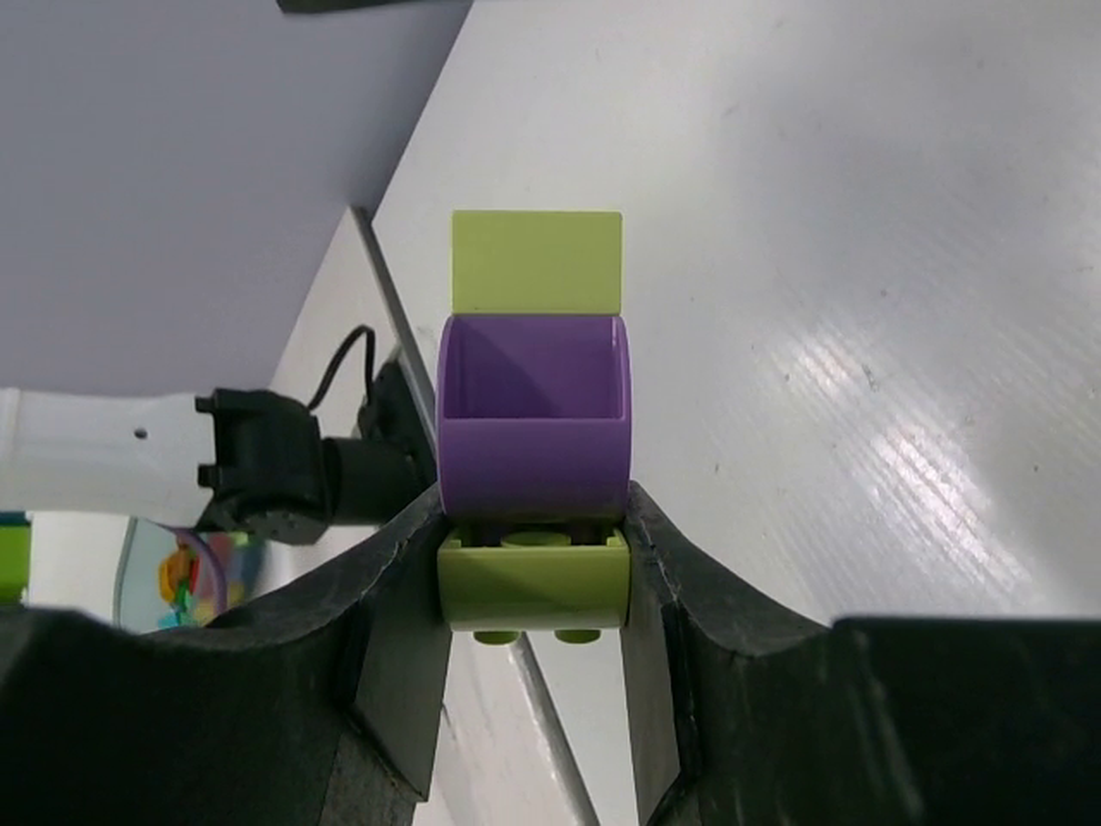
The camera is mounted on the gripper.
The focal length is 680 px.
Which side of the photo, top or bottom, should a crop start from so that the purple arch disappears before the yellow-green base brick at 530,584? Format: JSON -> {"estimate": "top"}
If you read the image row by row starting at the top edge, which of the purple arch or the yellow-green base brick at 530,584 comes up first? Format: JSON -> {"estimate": "the purple arch"}
